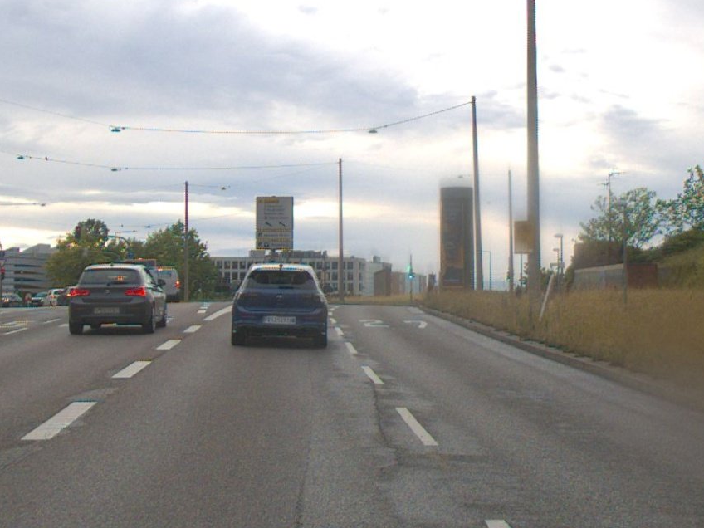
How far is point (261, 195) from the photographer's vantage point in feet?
248

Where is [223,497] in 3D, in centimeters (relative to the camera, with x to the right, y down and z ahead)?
(-78, 136, 823)

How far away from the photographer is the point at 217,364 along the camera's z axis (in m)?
18.6

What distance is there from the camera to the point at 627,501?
8096 mm

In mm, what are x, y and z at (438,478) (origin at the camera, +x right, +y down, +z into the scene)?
(573, 1353, 8896)

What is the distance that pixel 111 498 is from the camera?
8.14 metres

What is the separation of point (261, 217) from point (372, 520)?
224 ft

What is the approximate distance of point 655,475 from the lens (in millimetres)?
9161

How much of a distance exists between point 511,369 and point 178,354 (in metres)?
5.03

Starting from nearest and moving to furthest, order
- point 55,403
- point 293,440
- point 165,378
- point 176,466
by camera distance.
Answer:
point 176,466 → point 293,440 → point 55,403 → point 165,378

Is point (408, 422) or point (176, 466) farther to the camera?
point (408, 422)

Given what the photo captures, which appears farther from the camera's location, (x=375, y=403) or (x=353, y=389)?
(x=353, y=389)

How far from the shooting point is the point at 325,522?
7.44 meters

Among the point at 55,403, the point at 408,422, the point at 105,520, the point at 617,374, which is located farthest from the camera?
the point at 617,374

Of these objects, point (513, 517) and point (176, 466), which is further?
point (176, 466)

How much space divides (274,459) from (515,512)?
8.06ft

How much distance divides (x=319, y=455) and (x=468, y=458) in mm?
1131

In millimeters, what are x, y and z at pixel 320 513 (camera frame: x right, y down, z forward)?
(-176, 1363, 7708)

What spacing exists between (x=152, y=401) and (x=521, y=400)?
3.83 metres

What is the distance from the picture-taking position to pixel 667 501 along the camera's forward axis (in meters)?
8.09

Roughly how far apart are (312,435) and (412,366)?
25.8ft

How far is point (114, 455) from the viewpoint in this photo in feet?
32.7

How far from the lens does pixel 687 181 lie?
48.3m
